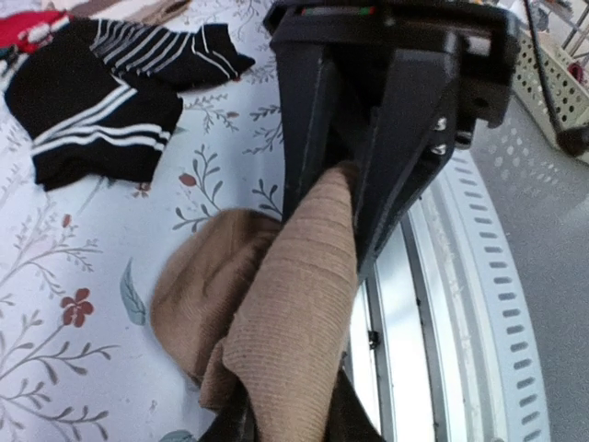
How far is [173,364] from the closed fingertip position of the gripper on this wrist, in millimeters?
52

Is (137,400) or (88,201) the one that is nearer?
(137,400)

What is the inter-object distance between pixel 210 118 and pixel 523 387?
0.824 feet

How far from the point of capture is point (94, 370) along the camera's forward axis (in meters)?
0.10

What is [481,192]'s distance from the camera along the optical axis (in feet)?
0.66

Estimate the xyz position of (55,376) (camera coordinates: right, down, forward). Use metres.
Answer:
(-0.100, 0.068, 0.095)

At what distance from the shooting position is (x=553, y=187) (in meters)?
0.24

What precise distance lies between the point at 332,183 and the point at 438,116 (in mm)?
40

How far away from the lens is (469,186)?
20.3 centimetres

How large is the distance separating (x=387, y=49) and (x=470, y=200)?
0.15 metres

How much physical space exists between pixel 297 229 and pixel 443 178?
0.500 ft

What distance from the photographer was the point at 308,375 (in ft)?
0.22

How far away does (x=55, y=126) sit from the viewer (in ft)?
0.51

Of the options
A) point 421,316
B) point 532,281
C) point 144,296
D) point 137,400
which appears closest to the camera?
point 137,400

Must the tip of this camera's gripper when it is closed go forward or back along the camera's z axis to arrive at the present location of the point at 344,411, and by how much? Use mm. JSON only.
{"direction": "back", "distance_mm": 29}

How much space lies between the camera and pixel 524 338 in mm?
143

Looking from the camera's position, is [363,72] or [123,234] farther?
[123,234]

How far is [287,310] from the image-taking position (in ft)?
0.25

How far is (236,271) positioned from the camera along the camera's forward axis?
4.73 inches

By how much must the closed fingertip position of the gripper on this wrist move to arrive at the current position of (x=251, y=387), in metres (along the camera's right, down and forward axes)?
(-0.010, -0.011, -0.027)

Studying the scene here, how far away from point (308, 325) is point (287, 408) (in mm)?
21

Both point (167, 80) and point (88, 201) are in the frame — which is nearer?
point (88, 201)

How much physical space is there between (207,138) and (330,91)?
0.10 meters

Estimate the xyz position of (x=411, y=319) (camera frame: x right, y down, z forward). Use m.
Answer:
(0.059, 0.051, 0.142)

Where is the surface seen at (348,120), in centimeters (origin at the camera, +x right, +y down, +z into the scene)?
(2.4, -4.1, 12.8)

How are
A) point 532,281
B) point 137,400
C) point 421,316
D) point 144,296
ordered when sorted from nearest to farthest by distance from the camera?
point 137,400 → point 144,296 → point 421,316 → point 532,281

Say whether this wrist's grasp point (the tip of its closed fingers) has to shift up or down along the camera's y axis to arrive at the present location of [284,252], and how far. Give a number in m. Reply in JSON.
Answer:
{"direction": "up", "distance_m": 0.042}
